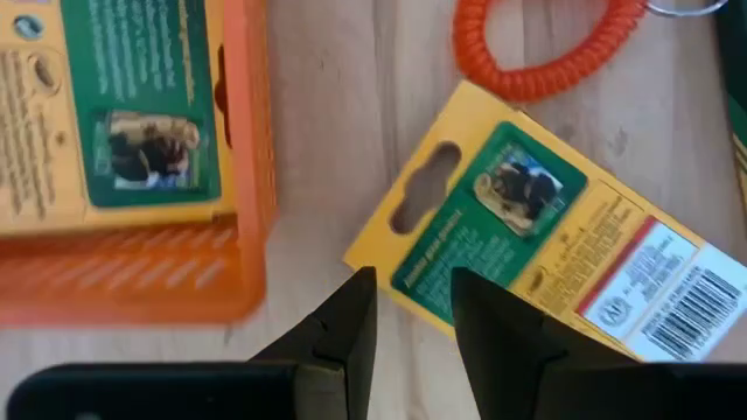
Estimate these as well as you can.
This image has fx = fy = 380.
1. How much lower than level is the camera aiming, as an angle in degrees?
82°.
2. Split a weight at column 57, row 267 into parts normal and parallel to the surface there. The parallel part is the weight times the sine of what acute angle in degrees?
75°.
